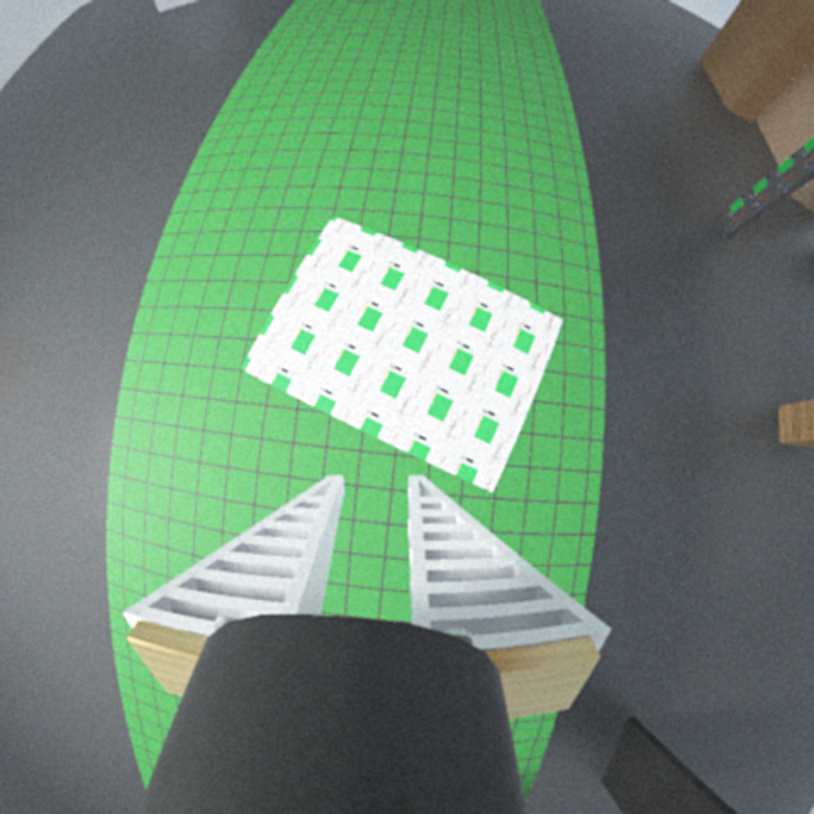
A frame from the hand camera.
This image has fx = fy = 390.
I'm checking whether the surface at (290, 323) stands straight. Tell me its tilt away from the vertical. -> 90 deg.
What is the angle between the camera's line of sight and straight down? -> 8 deg.
